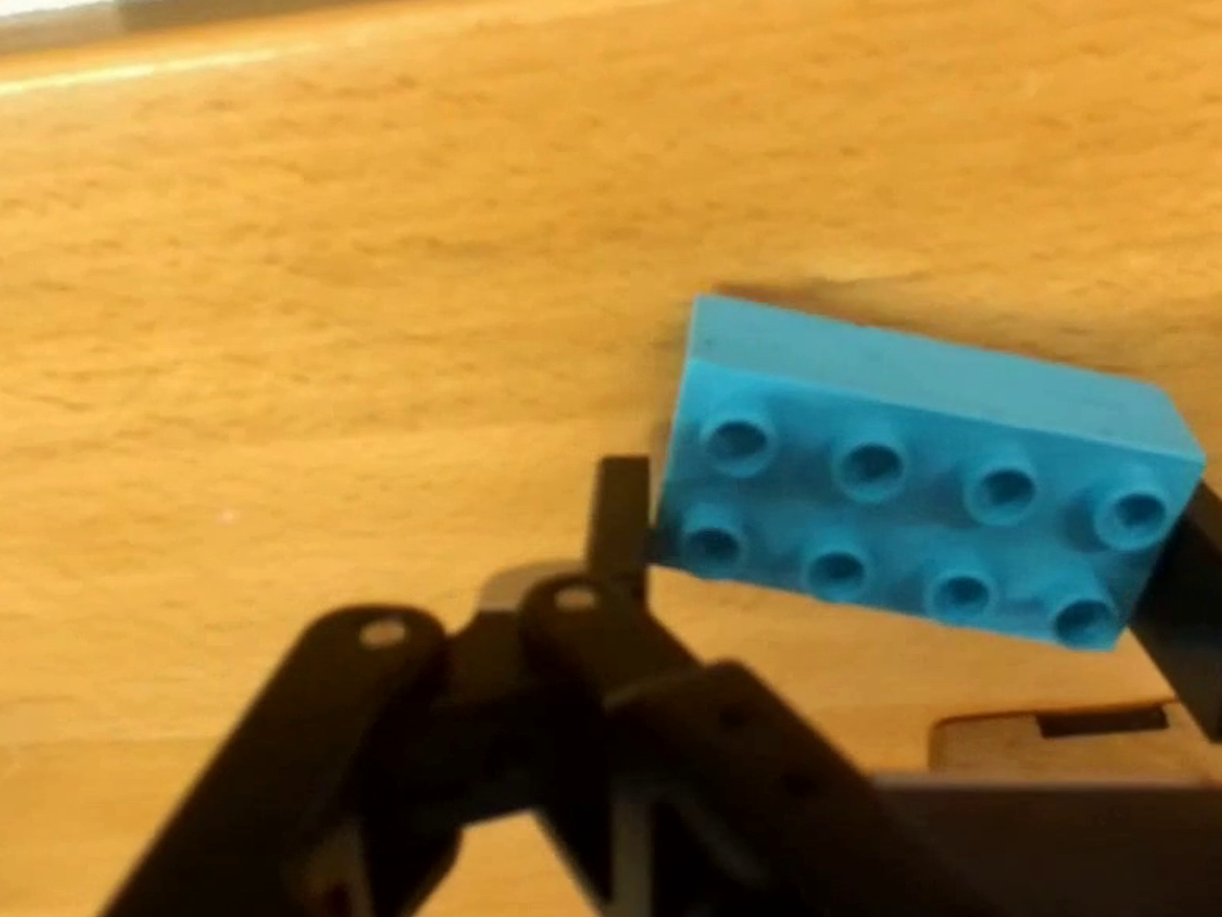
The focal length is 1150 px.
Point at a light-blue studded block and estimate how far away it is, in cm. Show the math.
Location: (931, 503)
Edges: (671, 428), (1174, 529)
Apparent span = sqrt((1174 - 671)^2 + (529 - 428)^2) = 513 px
Physical span: about 6.5 cm
Distance = focal length * physical span / apparent span = 1150 * 6.5 / 513 = 14.6 cm
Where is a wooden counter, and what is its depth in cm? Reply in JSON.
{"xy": [224, 292], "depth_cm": 16.6}
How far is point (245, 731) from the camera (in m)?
0.099
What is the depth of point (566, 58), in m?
0.145
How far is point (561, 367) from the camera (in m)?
0.169
